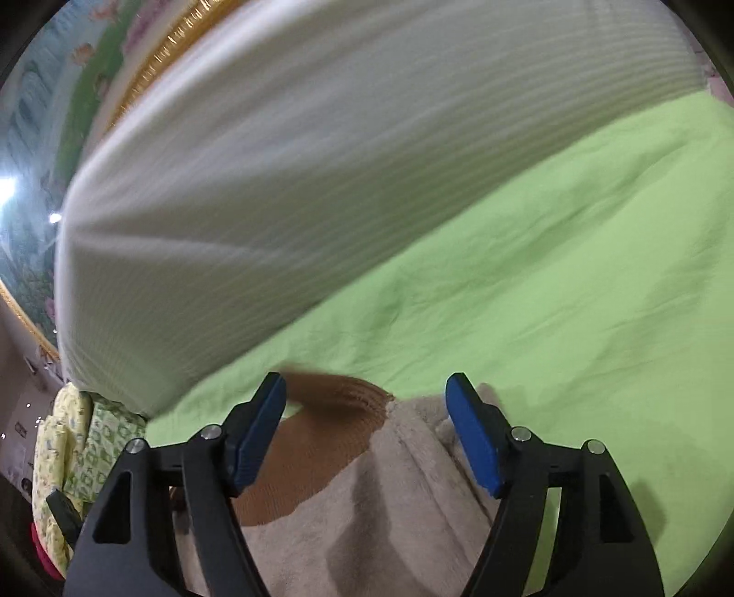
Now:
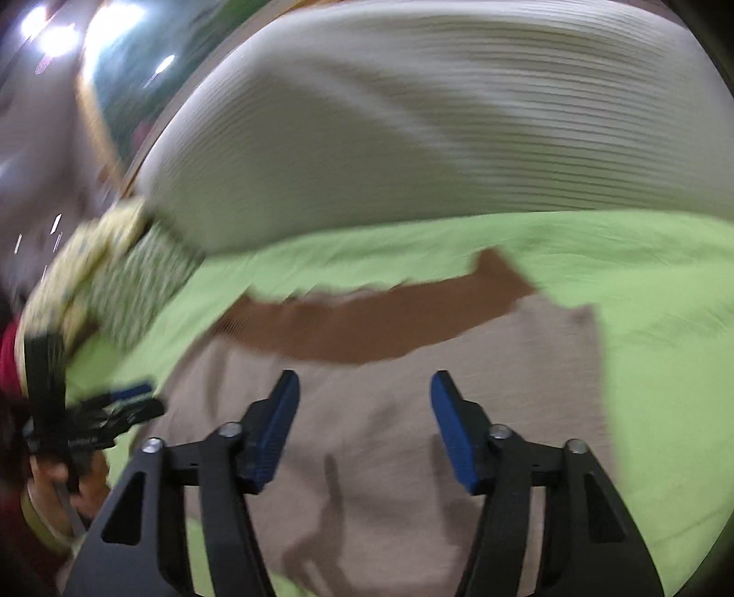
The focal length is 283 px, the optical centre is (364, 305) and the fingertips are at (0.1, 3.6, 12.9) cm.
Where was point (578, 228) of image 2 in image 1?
[442, 258]
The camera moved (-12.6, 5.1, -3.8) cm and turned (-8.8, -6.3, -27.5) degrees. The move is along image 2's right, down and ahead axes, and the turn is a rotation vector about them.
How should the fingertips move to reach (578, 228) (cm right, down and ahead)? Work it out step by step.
Match in image 1: (442, 258)
Lens distortion: too large to triangulate
Depth ~ 22.4 cm
Right of the camera ~ 22.2 cm
Down from the camera ~ -8.0 cm
From the fingertips = (right, down, depth) - fingertips = (22.2, -8.0, 22.4) - (0.1, 3.6, 12.9) = (22.1, -11.6, 9.5) cm
Would the fingertips close on that exact spot? no
